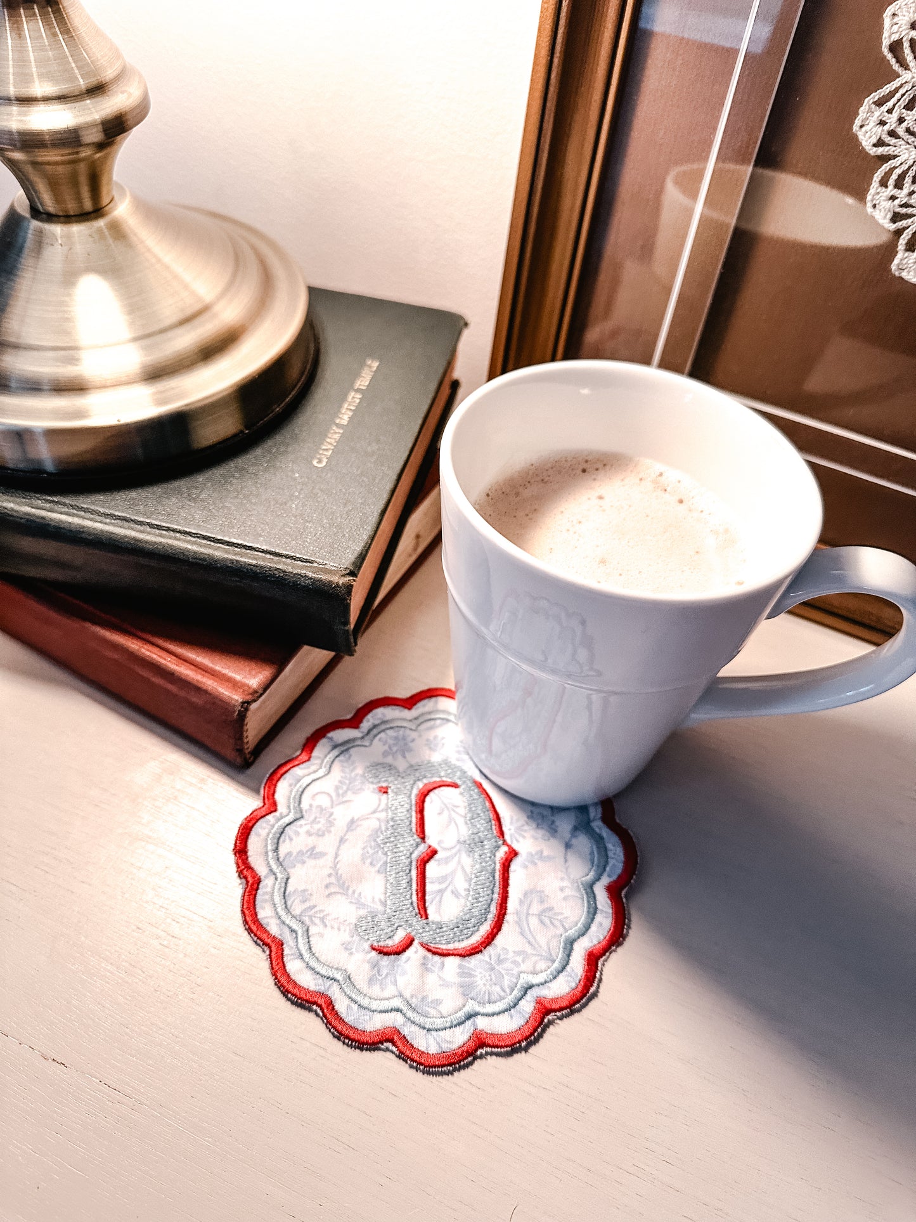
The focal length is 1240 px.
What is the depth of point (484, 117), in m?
0.40
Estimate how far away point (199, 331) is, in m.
0.36
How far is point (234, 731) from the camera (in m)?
0.35
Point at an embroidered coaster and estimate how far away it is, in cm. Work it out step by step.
Location: (426, 887)
Edge pixels: (262, 806), (595, 975)
Apparent size = √((595 − 262)² + (975 − 806)²) = 373 px
Actual size ≈ 10.2 cm
Distance = focal length × actual size ÷ apparent size = 1240 × 10.2 ÷ 373 = 33.9 cm
